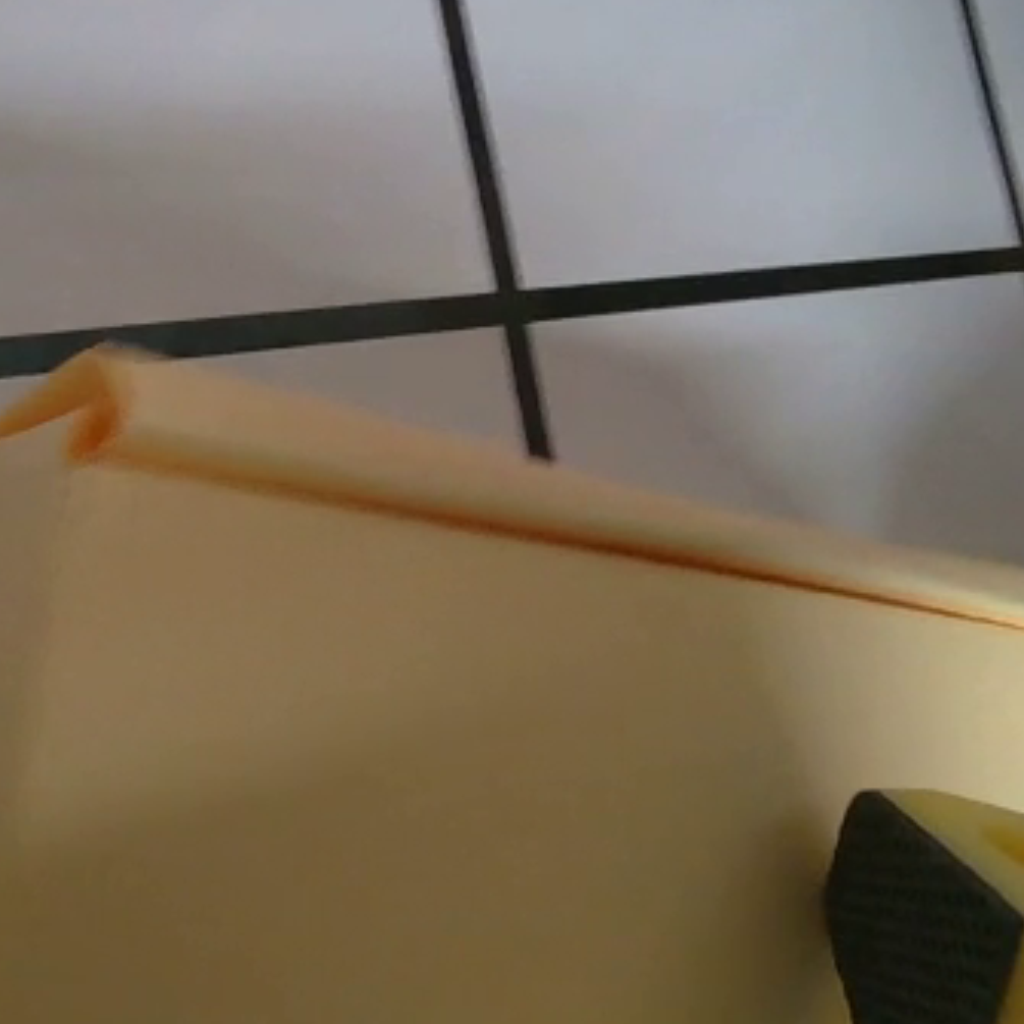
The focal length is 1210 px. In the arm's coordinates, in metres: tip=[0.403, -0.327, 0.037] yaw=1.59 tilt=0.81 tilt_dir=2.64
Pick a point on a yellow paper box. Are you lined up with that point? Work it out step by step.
Yellow paper box: pixel (496, 704)
Going straight down, the gripper lands at: (354, 844)
Offset right in the picture: about 0.001 m
Offset up in the picture: about 0.011 m
Picture right, in the arm's axes = (cos(yaw), sin(yaw)) = (cos(1.59), sin(1.59)) = (-0.019, 1.000)
Picture up, in the arm's axes = (-sin(yaw), cos(yaw)) = (-1.000, -0.019)
Move = offset right * picture right + offset up * picture up = 0.001 * (-0.019, 1.000) + 0.011 * (-1.000, -0.019) = (-0.011, 0.001) m
Target = tip + move = (0.403, -0.327) + (-0.011, 0.001) = (0.392, -0.326) m
Distance to move = sqrt((-0.011)^2 + 0.001^2) = 0.011 m
Lined up (within 0.02 m)? 0.011 < 0.02, so yes
